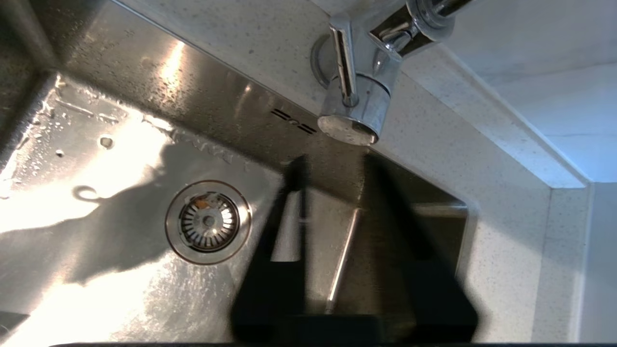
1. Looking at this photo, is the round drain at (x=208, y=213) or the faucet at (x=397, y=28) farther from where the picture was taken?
round drain
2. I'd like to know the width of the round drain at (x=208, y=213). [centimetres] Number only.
11.8
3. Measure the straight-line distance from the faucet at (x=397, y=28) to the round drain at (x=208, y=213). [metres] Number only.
0.359
